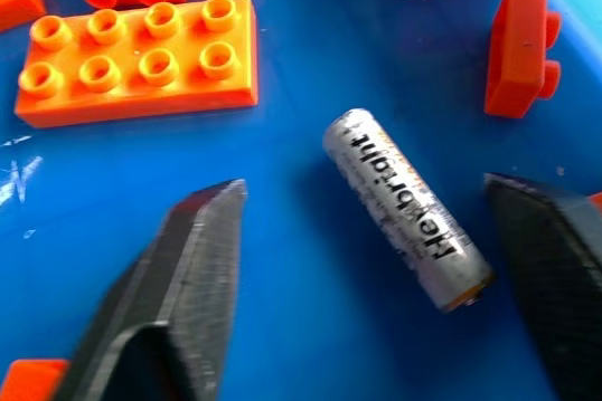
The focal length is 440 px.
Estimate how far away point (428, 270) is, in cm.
8.9
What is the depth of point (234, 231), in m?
0.090
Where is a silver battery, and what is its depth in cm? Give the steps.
Pixel: (406, 209)
Edge pixels: (341, 116), (473, 300)
Apparent size = sqrt((473 - 341)^2 + (300 - 116)^2) = 226 px
True size: about 4.8 cm
Distance = focal length * true size / apparent size = 440 * 4.8 / 226 = 9.3 cm
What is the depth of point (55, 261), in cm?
10.7
